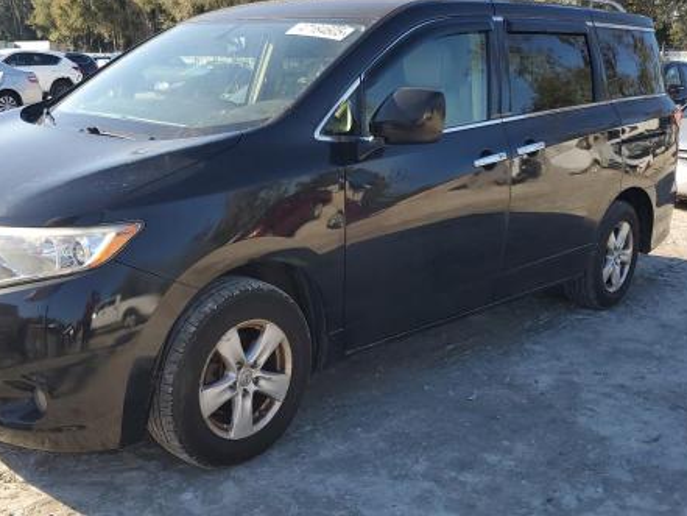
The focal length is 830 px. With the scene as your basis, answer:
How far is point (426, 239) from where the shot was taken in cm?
392

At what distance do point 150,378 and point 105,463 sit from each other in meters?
0.63

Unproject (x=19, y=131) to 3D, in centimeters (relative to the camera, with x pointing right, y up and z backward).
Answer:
(-147, 57, -369)

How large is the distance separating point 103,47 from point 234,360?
6837cm

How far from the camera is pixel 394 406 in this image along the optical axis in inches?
159

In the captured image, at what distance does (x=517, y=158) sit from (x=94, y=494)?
8.82 feet

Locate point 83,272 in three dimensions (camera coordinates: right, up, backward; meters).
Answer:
(-0.87, -0.05, -2.74)

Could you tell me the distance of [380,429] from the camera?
3.78 meters

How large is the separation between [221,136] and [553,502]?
1.93 meters

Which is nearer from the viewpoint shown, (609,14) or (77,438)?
(77,438)

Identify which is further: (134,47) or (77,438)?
(134,47)

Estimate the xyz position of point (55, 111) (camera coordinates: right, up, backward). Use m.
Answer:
(-1.46, 0.74, -4.12)

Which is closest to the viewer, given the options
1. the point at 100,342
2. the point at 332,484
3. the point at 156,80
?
the point at 100,342

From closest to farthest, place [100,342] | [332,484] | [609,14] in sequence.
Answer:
[100,342]
[332,484]
[609,14]

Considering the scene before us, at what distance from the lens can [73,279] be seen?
8.95 ft

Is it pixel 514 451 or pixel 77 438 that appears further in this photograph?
pixel 514 451

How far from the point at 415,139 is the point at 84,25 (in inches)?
2224

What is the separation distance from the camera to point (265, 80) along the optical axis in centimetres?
375

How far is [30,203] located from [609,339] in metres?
3.63

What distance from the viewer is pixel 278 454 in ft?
11.5

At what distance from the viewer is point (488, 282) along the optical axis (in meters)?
4.41

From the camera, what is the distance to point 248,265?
128 inches

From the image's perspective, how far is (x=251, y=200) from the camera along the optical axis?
10.4ft
